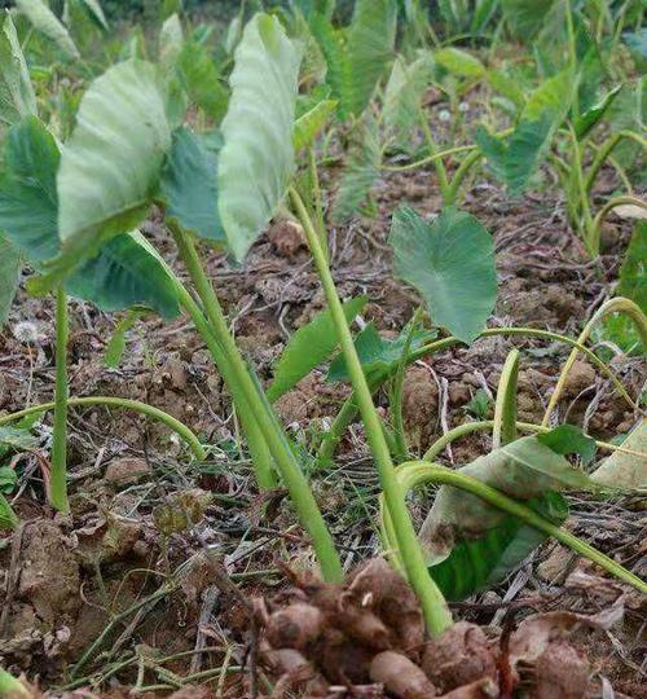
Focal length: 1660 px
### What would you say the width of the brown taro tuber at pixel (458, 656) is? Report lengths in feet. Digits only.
0.2

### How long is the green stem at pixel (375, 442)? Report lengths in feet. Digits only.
1.3

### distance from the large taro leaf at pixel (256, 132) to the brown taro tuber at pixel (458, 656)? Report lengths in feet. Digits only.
1.5

